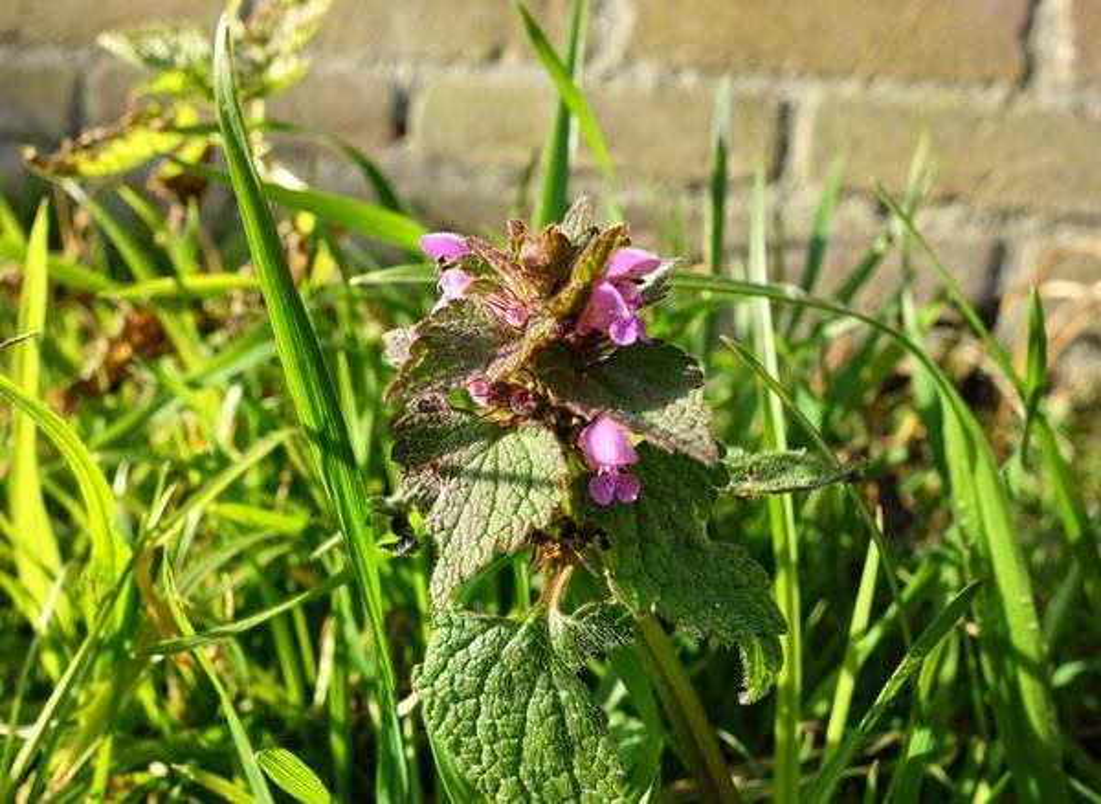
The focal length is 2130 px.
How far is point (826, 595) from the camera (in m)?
0.415
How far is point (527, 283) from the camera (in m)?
0.261
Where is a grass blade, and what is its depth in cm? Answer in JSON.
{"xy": [1039, 423], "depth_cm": 34.2}
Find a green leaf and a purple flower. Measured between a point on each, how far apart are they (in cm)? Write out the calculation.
Green leaf: at (689, 564), depth: about 25.8 cm
Purple flower: at (619, 298), depth: about 24.9 cm
Gap in the image plane: about 3.3 cm
Depth gap = 25.8 - 24.9 = 0.9 cm
Straight-line distance = sqrt(gap in the image plane^2 + depth gap^2) = sqrt(3.3^2 + 0.9^2) = 3.4 cm
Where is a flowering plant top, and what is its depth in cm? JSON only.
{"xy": [564, 483], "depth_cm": 25.7}
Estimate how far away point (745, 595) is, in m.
0.259
